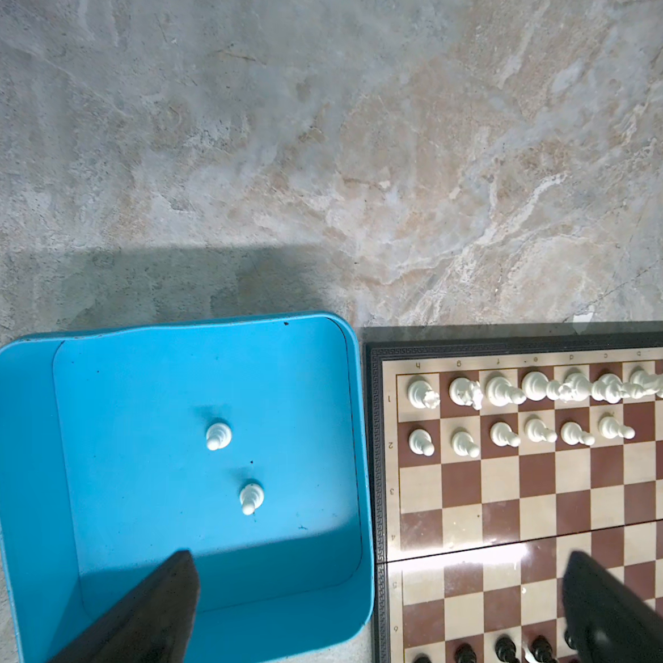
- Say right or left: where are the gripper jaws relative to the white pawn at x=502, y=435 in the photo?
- Left.
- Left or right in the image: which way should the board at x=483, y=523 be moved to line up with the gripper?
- Left.
